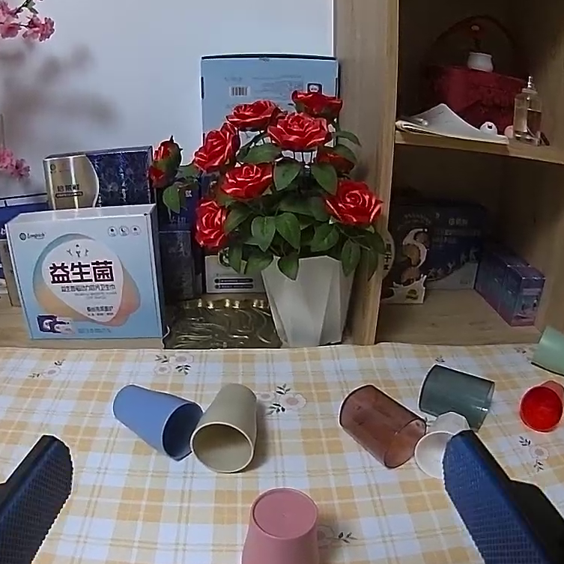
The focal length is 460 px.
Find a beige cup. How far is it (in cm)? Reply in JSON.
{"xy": [222, 443], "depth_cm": 54.6}
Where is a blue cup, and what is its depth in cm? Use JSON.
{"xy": [164, 419], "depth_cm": 50.9}
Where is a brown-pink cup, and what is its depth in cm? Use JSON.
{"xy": [280, 554], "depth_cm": 32.7}
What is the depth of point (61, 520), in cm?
44.0
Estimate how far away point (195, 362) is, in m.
0.736
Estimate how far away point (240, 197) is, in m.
0.596
